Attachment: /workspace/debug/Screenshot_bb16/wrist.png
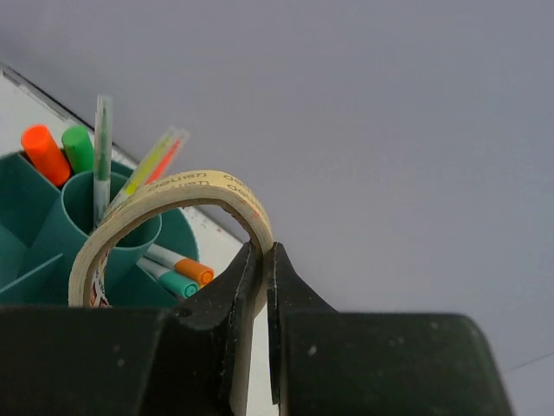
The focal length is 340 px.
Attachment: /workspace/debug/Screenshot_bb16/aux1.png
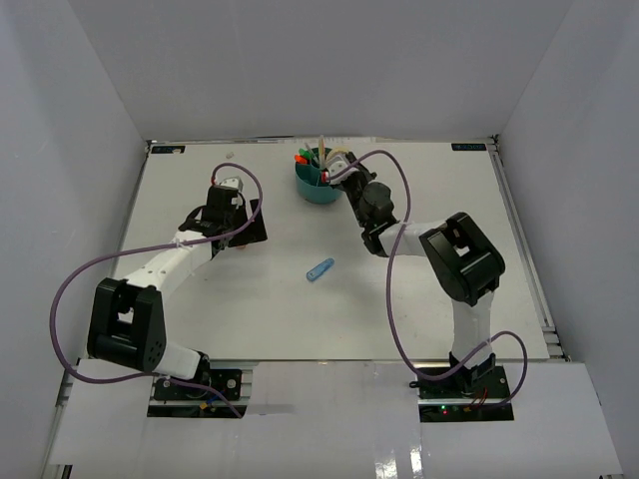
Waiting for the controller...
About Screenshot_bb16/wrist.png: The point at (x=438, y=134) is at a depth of 38.2 cm.
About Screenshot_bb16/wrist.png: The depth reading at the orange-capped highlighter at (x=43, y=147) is 21.1 cm.
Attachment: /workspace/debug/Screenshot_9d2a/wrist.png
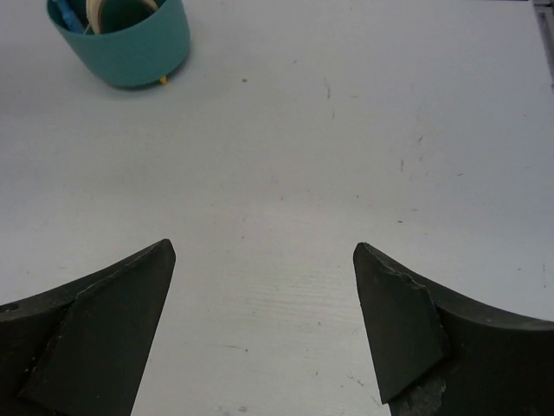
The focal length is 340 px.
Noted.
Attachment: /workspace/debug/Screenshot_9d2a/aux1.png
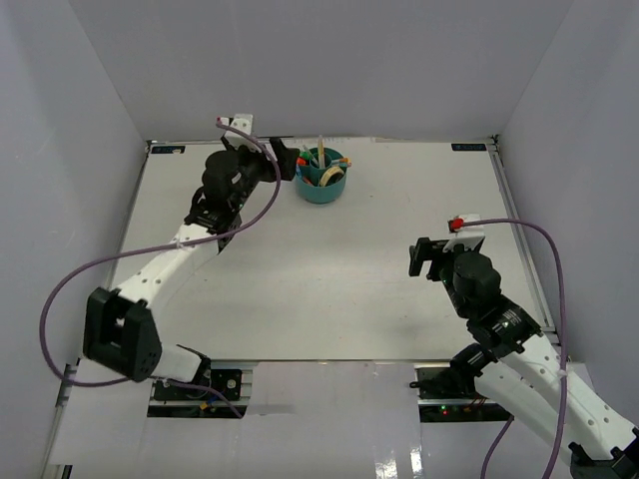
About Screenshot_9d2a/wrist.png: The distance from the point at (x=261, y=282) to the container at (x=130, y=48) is 29.8 cm.
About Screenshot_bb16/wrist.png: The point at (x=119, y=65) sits 40.6 cm from the camera.
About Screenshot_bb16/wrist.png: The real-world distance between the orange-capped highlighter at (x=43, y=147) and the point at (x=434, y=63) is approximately 35.5 cm.
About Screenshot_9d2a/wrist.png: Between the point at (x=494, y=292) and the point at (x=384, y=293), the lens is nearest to the point at (x=384, y=293).
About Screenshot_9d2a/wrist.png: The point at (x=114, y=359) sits 9.8 cm from the camera.
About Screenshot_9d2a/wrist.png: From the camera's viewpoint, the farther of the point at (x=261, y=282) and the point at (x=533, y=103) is the point at (x=533, y=103).
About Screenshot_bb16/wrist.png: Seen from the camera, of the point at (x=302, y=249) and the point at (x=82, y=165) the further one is the point at (x=302, y=249).
